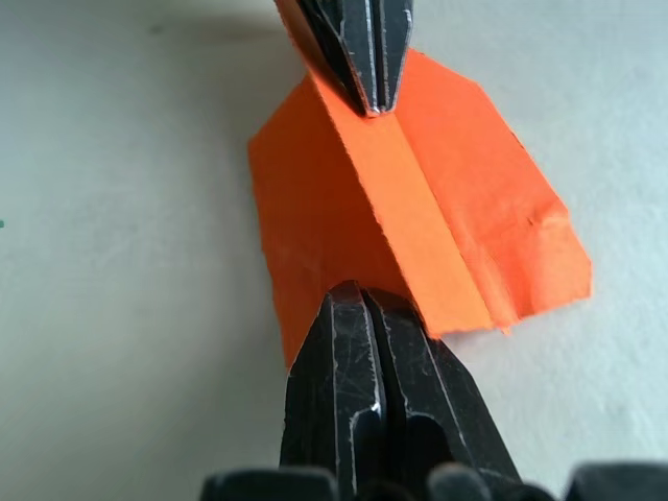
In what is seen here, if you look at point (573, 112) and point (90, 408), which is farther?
point (573, 112)

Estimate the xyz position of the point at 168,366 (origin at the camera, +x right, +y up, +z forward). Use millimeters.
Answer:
(-41, -30, 101)

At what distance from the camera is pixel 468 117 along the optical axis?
128mm

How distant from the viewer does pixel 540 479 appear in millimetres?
93

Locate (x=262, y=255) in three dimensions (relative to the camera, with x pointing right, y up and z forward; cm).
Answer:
(-2.0, -0.2, 11.4)

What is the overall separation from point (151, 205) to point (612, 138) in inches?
5.77

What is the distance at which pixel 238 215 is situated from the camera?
0.12m

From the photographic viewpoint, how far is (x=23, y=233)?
114 mm

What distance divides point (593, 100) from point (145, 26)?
15.9 centimetres

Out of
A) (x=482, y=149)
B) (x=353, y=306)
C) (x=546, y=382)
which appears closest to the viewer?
(x=353, y=306)

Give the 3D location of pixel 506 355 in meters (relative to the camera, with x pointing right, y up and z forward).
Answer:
(0.044, -0.028, 0.104)

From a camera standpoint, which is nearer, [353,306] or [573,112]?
[353,306]

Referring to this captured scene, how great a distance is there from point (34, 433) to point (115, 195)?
6.4 centimetres

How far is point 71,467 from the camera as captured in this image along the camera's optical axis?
91 millimetres

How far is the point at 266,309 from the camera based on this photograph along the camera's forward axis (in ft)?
0.35

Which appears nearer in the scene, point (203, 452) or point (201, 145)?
point (203, 452)

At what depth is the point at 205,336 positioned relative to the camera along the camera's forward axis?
105 mm

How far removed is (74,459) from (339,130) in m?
0.10

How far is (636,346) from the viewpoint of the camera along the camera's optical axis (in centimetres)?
10.6

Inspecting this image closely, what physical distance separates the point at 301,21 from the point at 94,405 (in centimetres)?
10.7

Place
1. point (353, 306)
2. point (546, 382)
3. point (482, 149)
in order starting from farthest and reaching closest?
point (482, 149)
point (546, 382)
point (353, 306)

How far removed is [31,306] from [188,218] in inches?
1.81

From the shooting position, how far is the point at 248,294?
0.359ft
